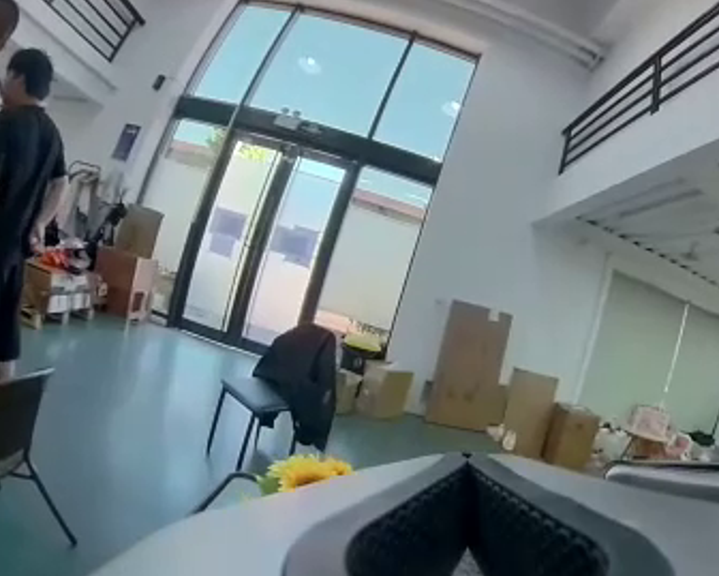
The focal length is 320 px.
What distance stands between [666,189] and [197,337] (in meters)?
4.96

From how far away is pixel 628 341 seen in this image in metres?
3.08

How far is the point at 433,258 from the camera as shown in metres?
3.39

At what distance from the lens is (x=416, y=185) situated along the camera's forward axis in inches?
144.16

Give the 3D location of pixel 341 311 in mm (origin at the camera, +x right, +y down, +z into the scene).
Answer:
(-205, 260, 3672)

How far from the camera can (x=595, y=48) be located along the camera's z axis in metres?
2.70

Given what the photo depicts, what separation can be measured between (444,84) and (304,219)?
244.5 cm

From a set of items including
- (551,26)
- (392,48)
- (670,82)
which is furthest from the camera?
(392,48)

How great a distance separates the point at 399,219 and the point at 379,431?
228.1 cm

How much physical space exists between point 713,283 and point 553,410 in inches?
125.10

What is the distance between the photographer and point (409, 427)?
2.79m

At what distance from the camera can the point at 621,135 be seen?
184.6 cm

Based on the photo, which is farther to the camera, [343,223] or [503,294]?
[343,223]

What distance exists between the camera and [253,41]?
3.96 metres

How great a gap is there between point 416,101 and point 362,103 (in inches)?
26.00

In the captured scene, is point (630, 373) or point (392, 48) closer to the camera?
point (630, 373)

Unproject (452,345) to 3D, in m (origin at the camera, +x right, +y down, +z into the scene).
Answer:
(0.888, 0.570, 3.018)

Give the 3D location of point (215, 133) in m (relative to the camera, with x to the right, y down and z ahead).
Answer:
(-1.873, -1.881, 3.917)

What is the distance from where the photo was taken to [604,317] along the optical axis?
122.48 inches

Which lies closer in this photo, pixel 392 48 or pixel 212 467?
pixel 212 467

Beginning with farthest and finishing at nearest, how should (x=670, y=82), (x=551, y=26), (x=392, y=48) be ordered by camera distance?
(x=392, y=48), (x=551, y=26), (x=670, y=82)

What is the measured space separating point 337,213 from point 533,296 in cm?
243.9

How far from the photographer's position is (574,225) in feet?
10.21
